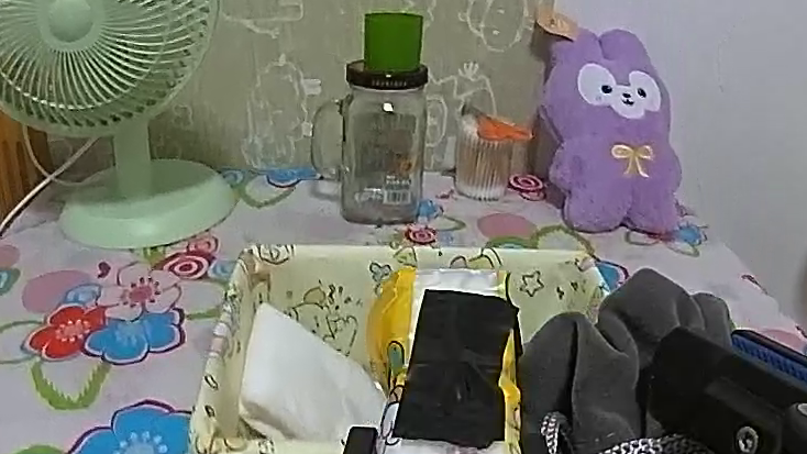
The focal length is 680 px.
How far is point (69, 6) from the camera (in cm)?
39.3
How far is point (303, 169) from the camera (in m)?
0.716
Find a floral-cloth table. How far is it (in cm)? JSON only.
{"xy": [14, 386], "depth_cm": 37.2}
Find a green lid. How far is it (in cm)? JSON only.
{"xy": [394, 43], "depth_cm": 54.7}
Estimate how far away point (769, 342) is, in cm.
12.8
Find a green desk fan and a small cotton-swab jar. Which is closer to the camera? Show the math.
Green desk fan: pixel (94, 33), depth ~ 41.2 cm
Small cotton-swab jar: pixel (487, 161), depth ~ 66.2 cm
Depths: 41.2 < 66.2
Closer: green desk fan
